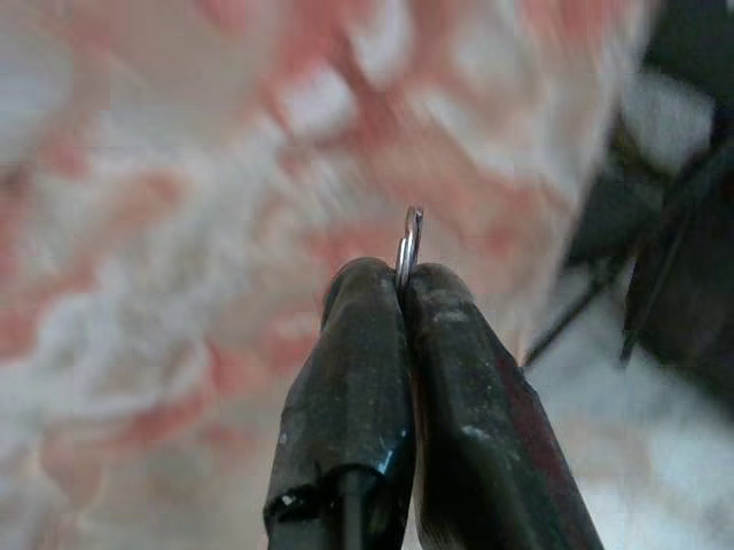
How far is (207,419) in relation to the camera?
0.240m

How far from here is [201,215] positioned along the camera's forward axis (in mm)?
169

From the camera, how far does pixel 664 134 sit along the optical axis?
2.689ft

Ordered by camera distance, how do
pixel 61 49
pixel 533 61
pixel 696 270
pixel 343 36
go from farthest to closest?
pixel 696 270 → pixel 533 61 → pixel 343 36 → pixel 61 49

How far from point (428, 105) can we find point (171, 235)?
0.111m

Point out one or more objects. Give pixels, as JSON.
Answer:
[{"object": "thin metal key ring", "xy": [410, 242]}]

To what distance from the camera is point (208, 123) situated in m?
0.151

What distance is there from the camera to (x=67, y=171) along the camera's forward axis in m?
0.142

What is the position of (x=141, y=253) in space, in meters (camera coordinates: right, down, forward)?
(-0.081, -0.006, 0.168)

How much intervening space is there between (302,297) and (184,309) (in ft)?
0.172

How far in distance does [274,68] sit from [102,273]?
95mm

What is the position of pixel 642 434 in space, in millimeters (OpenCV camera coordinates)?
(575, 339, 925)

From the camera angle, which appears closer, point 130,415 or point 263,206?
point 263,206

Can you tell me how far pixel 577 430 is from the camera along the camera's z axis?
922 mm

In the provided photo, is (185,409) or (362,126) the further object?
(185,409)

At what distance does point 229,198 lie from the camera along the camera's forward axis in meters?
0.170

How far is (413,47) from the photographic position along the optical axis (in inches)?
6.50

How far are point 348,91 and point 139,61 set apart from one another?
68 millimetres
